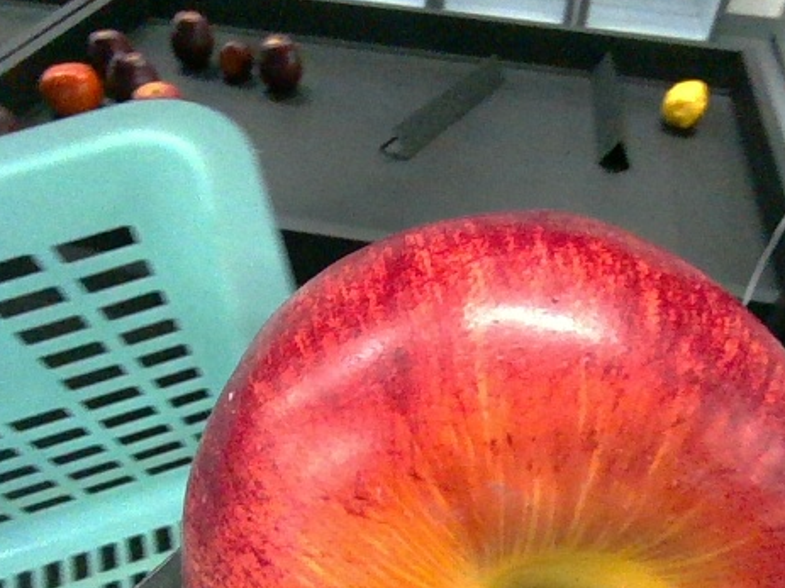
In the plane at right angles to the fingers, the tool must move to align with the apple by 0.0 centimetres to the right and 2.7 centimetres up.
